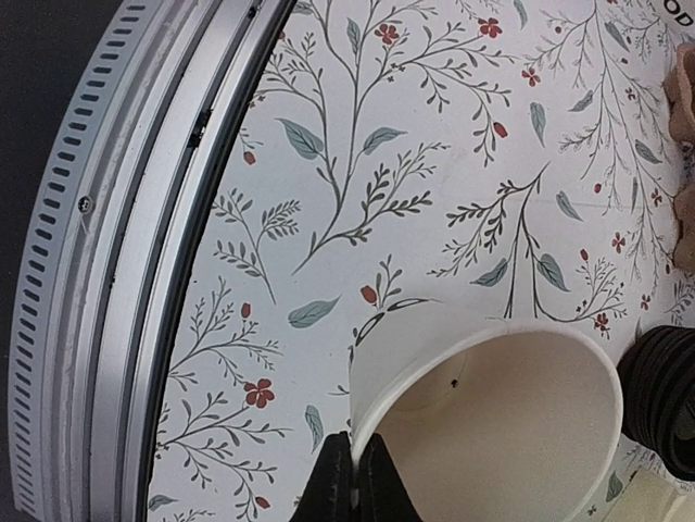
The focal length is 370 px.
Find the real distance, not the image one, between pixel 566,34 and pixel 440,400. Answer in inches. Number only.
11.1
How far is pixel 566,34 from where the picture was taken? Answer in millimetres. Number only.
219
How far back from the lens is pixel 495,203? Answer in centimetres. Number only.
21.2
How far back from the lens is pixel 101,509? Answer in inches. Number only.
7.6
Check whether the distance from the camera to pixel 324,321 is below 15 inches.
yes
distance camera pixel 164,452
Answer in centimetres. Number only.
19.7
